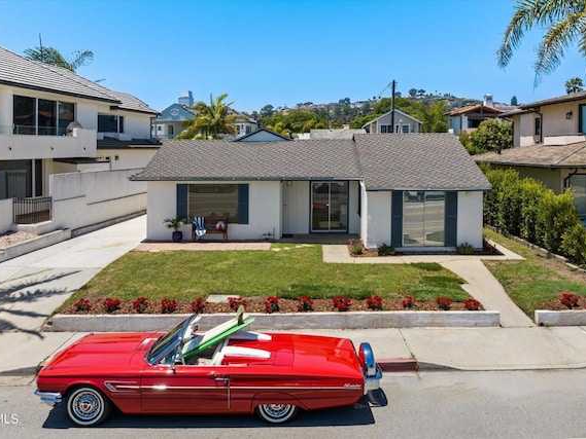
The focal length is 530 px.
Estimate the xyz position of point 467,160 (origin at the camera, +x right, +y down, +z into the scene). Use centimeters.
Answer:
(626, -211, 1903)

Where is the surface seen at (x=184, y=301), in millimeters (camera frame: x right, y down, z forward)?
(-2422, 1847, 12005)

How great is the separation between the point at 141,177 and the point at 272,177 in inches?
181

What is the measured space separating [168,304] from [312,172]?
9523 millimetres

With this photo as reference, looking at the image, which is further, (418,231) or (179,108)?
(179,108)

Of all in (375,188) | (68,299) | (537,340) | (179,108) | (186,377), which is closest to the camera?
(186,377)

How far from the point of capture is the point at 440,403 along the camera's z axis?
7805mm

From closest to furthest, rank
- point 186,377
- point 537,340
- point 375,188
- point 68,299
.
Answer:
point 186,377, point 537,340, point 68,299, point 375,188

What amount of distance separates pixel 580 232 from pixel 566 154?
7351 mm

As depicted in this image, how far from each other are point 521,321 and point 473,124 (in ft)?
198

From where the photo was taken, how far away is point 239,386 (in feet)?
22.8

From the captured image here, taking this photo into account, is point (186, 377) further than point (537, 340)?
No

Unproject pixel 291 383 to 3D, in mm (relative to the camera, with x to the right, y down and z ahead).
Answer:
(-12, 2151, 6963)

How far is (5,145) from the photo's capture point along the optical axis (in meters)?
21.6

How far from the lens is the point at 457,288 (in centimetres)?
1301

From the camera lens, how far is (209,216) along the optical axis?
19566mm

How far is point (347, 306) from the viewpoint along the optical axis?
11408mm

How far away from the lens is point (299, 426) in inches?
281

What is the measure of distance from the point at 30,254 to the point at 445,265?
13.0 m

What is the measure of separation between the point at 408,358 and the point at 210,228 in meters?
11.5

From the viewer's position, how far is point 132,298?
12.4 meters

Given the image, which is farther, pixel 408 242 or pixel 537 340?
pixel 408 242

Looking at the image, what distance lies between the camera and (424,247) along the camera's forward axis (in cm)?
1751
